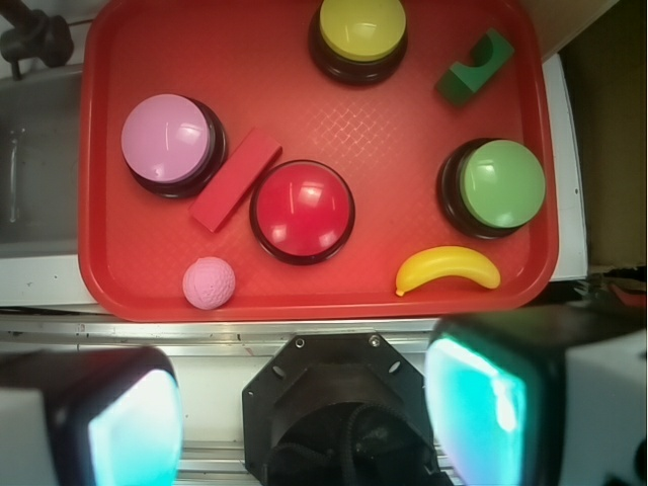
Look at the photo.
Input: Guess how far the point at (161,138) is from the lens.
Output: 26.0 cm.
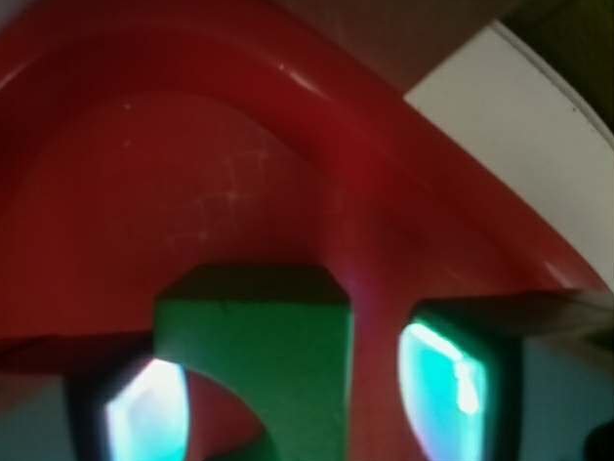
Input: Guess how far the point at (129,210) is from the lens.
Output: 7.5 cm.
